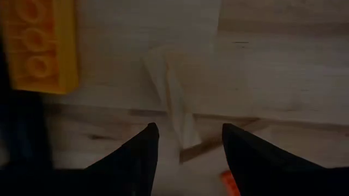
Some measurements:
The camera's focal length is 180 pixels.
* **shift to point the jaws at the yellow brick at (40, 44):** left: 9.3 centimetres; up: 5.1 centimetres
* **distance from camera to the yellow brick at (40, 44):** 10.7 centimetres
